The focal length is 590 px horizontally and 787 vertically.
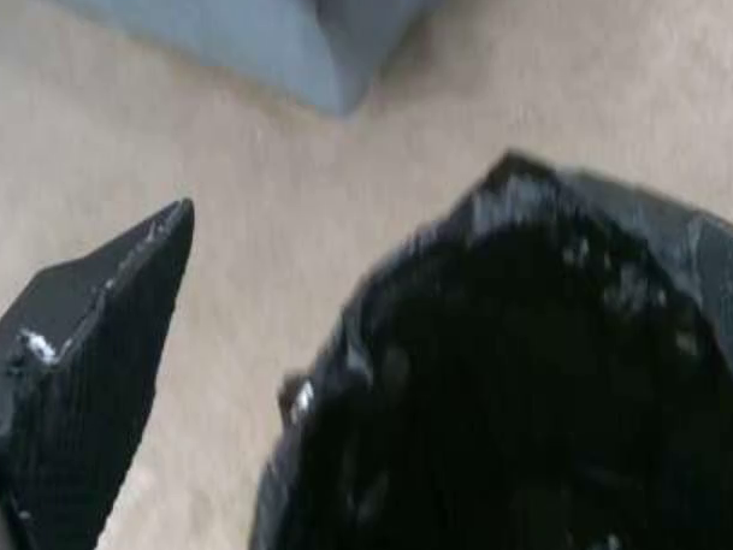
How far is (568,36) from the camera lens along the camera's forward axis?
0.69 meters

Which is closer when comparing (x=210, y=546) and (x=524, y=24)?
(x=210, y=546)

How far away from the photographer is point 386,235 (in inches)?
23.86

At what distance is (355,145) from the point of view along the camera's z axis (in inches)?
26.63

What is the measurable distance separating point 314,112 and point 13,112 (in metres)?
0.47

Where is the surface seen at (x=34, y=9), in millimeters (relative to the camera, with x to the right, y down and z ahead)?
(-568, -342, 992)

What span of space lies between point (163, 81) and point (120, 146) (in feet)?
0.32

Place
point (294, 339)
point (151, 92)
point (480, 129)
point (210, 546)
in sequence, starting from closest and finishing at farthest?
1. point (210, 546)
2. point (294, 339)
3. point (480, 129)
4. point (151, 92)

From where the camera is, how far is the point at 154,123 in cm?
77.5

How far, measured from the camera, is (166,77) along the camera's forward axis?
82.0cm

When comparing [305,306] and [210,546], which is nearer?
[210,546]

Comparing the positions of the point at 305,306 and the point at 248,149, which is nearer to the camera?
the point at 305,306

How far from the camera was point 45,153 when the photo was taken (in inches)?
31.34

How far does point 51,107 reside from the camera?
33.21 inches

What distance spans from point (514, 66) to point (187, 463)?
1.585 feet

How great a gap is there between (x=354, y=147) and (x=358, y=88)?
0.172 feet

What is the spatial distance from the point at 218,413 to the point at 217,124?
318mm

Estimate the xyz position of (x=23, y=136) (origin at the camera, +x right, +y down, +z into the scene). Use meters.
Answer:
(-0.483, -0.147, 0.824)

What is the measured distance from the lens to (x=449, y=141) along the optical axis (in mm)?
653

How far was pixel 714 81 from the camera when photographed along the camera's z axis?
618 mm

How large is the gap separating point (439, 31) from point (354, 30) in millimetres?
189

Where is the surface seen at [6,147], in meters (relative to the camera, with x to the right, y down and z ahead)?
(-0.503, -0.134, 0.819)

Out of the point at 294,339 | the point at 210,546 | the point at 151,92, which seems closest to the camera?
the point at 210,546
